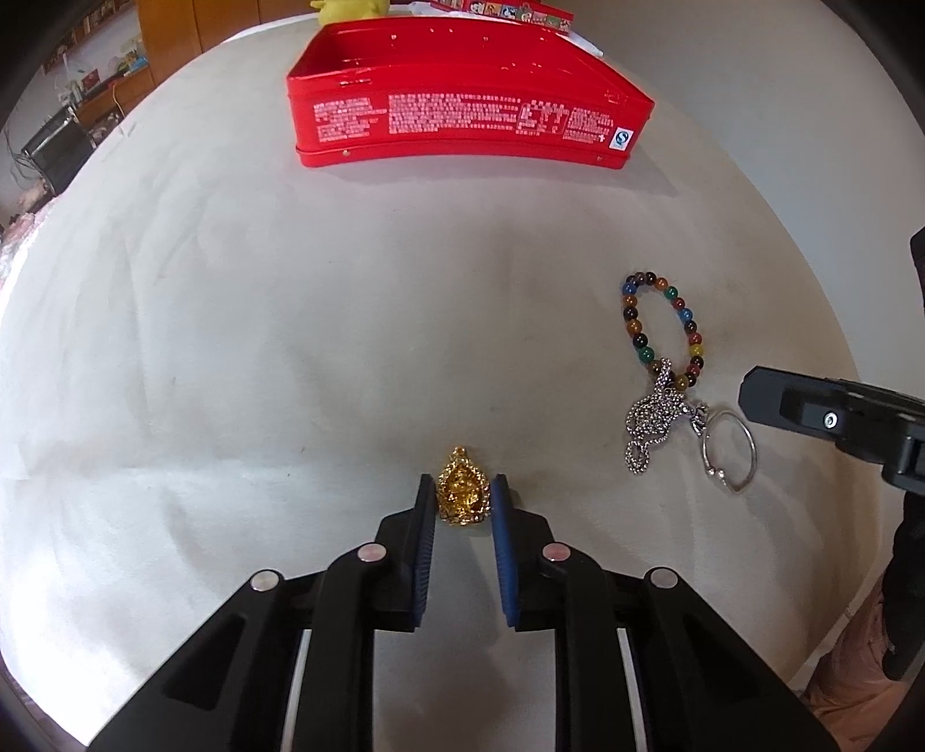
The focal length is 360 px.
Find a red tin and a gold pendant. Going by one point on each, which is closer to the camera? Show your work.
Red tin: pixel (462, 116), depth: about 17.0 cm
Gold pendant: pixel (461, 497), depth: about 12.2 cm
Compare the depths: 12.2 < 17.0
Closer to the camera: gold pendant
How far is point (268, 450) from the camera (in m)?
0.121
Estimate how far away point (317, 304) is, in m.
0.146
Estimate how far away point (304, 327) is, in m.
0.141
